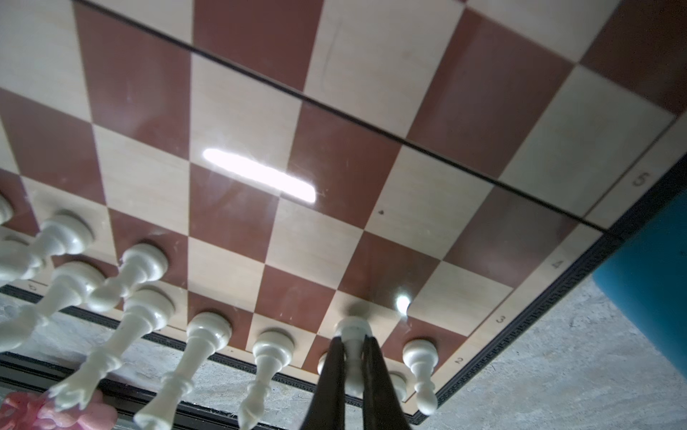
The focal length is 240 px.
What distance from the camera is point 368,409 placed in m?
0.068

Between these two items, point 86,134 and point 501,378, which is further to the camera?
point 501,378

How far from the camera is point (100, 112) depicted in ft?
0.245

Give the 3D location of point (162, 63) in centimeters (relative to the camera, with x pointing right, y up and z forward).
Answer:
(-5.3, 3.8, 6.7)

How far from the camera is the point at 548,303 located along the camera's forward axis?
0.094 meters

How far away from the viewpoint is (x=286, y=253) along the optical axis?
9.4cm

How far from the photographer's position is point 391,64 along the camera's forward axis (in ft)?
0.204

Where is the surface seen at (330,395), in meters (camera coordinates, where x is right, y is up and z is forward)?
(-0.006, -0.047, 0.066)

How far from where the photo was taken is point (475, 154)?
7.1 centimetres

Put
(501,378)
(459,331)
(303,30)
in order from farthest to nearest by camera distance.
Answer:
(501,378)
(459,331)
(303,30)

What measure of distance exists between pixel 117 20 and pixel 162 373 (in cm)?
21.0

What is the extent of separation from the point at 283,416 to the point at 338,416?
179 mm

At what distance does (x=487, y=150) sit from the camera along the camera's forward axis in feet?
0.230

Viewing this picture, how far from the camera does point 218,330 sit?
0.112 m

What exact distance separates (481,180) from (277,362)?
11.2cm

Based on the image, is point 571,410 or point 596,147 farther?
point 571,410

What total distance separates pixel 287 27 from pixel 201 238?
0.076 m

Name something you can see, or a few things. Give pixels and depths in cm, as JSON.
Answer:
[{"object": "white pawn", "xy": [352, 327], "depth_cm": 9.8}]
